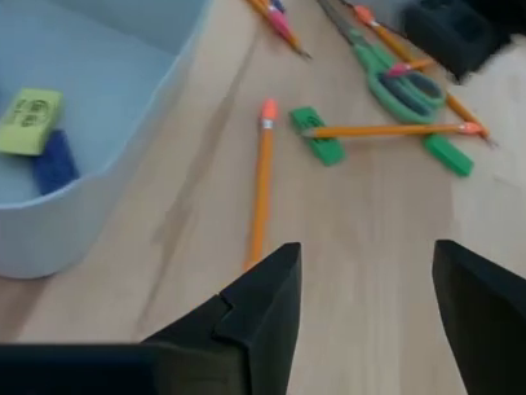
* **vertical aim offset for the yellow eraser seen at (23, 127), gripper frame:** up: 0.9 cm
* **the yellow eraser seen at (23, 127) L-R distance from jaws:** left: 16.6 cm
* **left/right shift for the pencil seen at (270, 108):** left: 5.2 cm
